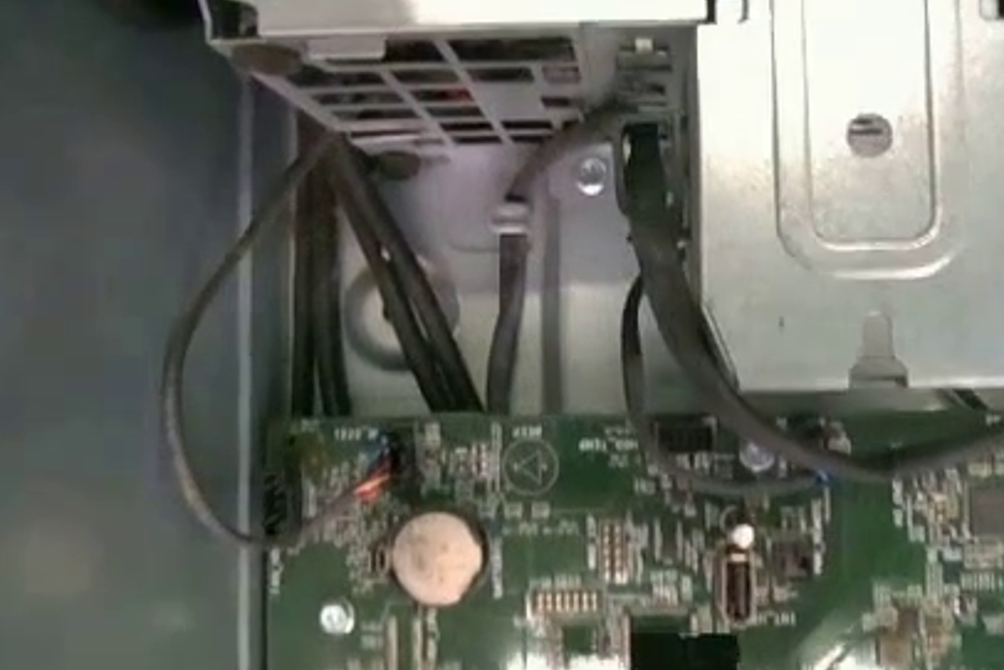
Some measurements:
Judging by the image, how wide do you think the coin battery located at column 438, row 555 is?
2.1 centimeters
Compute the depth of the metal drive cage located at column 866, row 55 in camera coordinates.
13.9 centimeters
